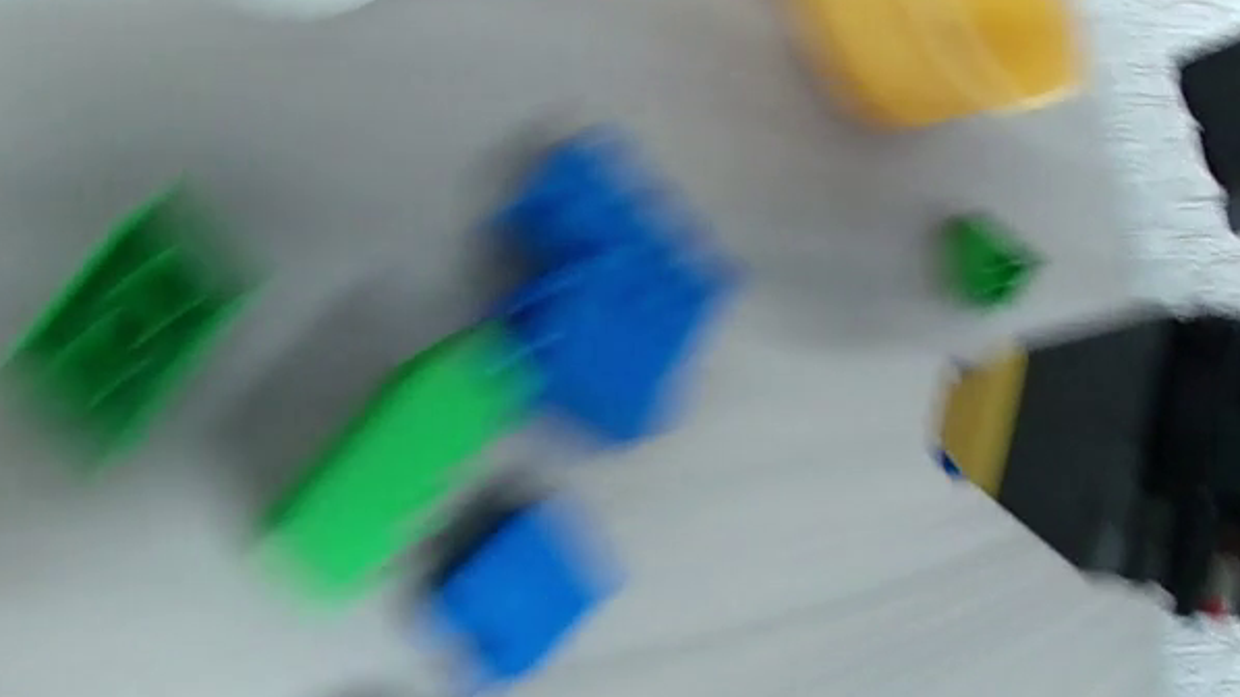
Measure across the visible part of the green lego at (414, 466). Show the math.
Physical size ≈ 2.5 cm
Opposite edges: (356, 414), (447, 496)
Size in the image = √((447 − 356)² + (496 − 414)²) = 122 px
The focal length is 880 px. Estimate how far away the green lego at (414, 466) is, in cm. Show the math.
Depth = focal length × physical size / size in the image = 880 × 2.5 / 122 = 18.0 cm
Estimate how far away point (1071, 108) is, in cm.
52.7
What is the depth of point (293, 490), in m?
0.188
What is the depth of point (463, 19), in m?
0.235
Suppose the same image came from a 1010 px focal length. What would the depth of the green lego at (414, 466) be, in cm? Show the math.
Depth = focal length × physical size / size in the image = 1010 × 2.5 / 122 = 20.7 cm
